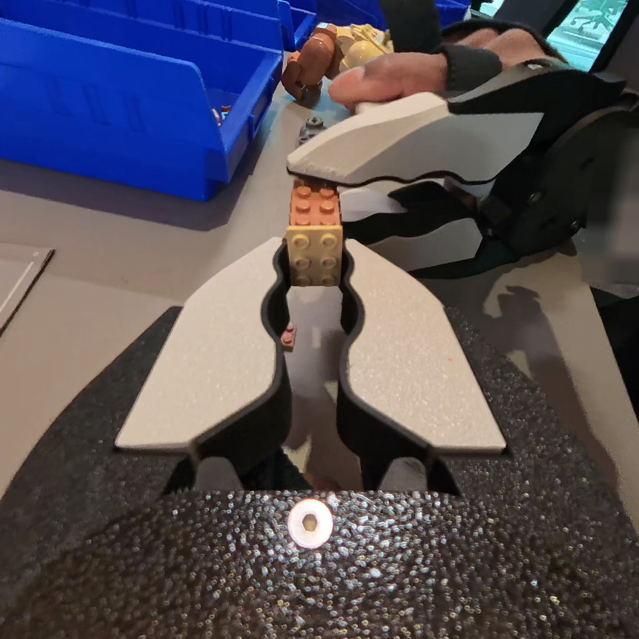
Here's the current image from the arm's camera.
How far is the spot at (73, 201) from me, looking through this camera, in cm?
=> approximately 24.3 cm
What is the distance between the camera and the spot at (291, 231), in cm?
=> approximately 11.0 cm
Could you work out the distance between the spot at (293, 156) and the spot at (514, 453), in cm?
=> approximately 10.6 cm
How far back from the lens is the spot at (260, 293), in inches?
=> approximately 3.8 in
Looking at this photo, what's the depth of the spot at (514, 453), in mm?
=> approximately 65 mm
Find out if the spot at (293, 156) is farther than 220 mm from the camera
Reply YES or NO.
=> NO
